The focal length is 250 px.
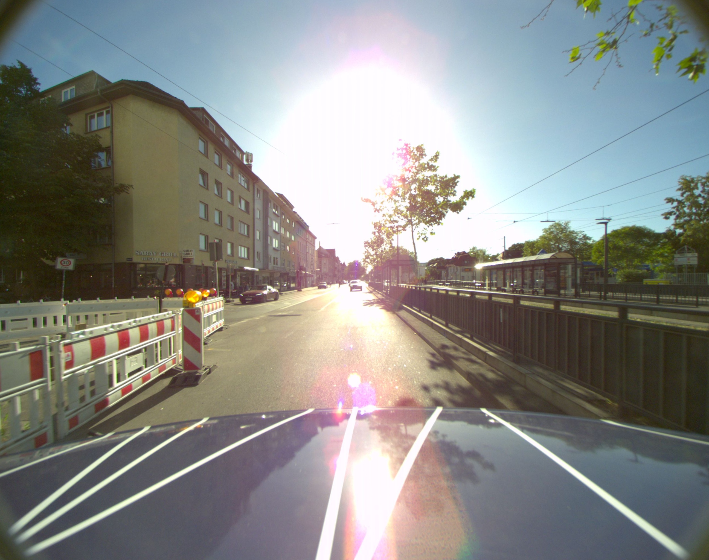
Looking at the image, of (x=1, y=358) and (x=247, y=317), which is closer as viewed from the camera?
(x=1, y=358)

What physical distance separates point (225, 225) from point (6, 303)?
14.2m

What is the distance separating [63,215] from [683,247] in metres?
58.1

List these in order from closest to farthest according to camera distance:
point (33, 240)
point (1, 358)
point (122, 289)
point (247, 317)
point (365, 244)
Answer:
point (1, 358), point (247, 317), point (33, 240), point (122, 289), point (365, 244)

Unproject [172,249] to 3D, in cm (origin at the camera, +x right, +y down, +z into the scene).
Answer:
(-1319, -241, 1791)

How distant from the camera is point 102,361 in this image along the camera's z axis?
9.93ft

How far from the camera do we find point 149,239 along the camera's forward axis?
17161 mm

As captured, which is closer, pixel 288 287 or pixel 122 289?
pixel 122 289

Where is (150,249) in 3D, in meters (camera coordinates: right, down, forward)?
(-14.19, -2.30, 17.20)

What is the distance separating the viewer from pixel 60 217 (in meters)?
13.9

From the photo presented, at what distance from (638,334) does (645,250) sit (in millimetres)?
52013

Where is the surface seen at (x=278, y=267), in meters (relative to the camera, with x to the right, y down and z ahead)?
(-11.09, -2.17, 35.58)

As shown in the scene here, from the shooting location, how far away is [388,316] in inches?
442

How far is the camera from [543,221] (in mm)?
28566

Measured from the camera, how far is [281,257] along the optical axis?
4127 cm

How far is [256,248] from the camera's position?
31.5 metres

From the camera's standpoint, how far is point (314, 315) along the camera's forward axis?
478 inches

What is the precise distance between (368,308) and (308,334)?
24.2ft

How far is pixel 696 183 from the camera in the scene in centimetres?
3205

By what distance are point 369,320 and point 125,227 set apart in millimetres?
18183

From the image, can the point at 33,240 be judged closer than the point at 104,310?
No

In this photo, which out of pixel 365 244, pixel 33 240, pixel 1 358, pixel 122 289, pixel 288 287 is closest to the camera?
pixel 1 358

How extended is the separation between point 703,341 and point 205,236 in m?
27.0
